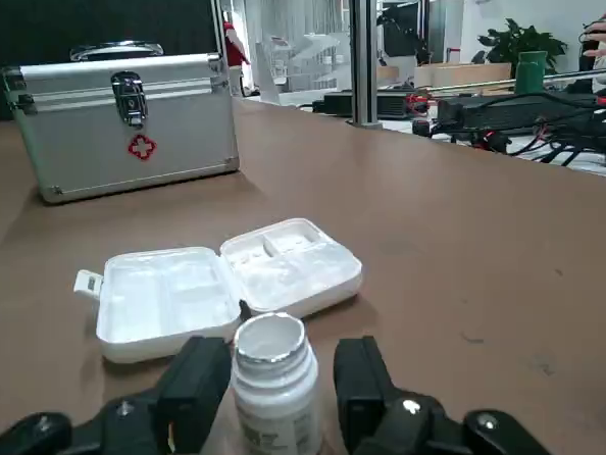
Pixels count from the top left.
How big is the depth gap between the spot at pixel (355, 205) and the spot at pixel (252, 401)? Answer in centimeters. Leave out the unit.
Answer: 27.6
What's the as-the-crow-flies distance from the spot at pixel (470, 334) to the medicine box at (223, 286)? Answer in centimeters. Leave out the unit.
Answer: 15.0
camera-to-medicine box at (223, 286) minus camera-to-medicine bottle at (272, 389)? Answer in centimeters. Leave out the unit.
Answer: 12.1
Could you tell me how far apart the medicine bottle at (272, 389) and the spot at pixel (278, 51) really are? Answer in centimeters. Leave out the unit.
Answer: 155.4
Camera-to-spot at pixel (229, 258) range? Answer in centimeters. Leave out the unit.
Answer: 29.3
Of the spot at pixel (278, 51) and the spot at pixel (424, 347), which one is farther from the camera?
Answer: spot at pixel (278, 51)
